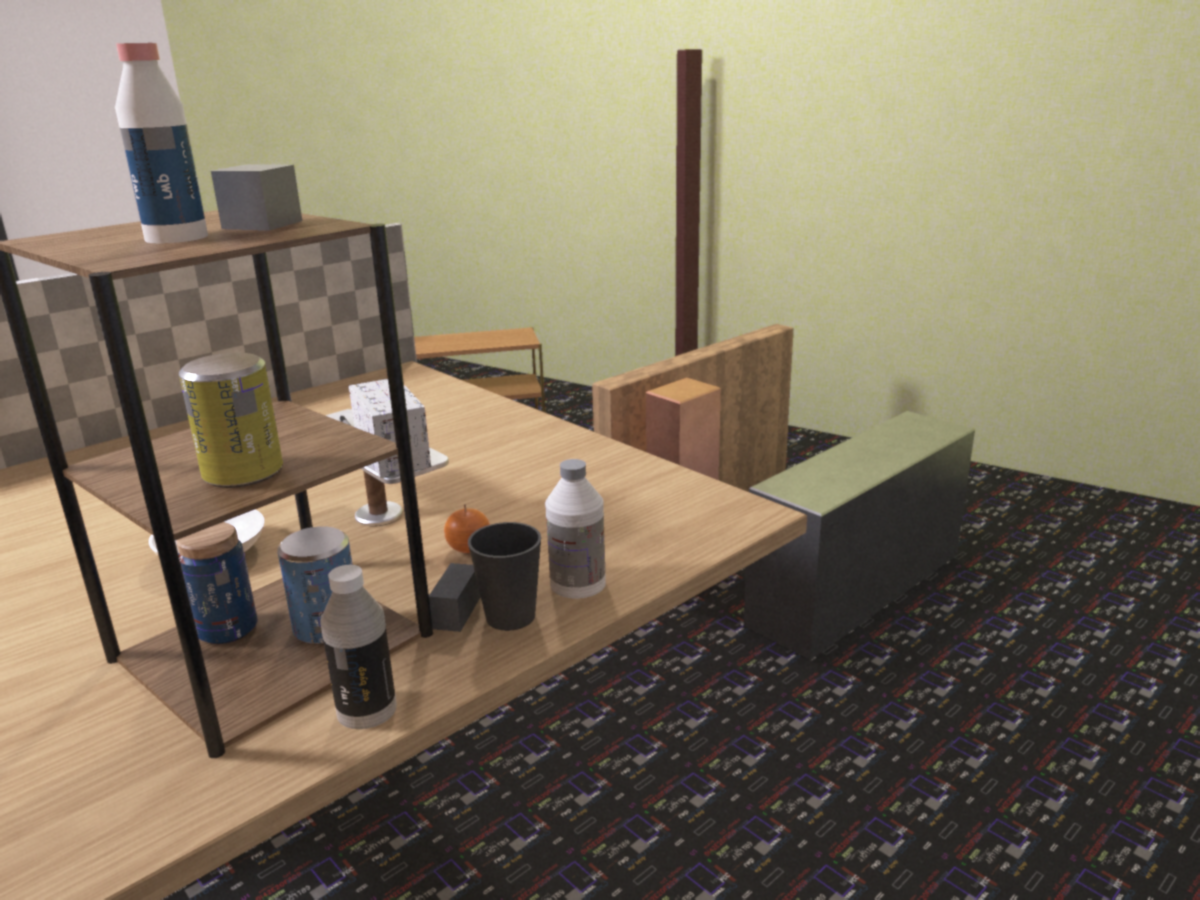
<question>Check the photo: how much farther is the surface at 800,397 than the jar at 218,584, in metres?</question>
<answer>Roughly 2.82 m.</answer>
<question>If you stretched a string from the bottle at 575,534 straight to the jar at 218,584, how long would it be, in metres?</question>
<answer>Roughly 0.39 m.</answer>
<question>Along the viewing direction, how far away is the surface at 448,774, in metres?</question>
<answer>Roughly 2.03 m.</answer>
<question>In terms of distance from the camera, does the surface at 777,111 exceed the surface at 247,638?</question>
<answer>Yes.</answer>
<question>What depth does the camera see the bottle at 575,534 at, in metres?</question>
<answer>Roughly 1.05 m.</answer>
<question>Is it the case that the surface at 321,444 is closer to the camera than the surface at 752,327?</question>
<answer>Yes.</answer>
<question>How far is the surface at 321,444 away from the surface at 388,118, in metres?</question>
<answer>Roughly 4.00 m.</answer>
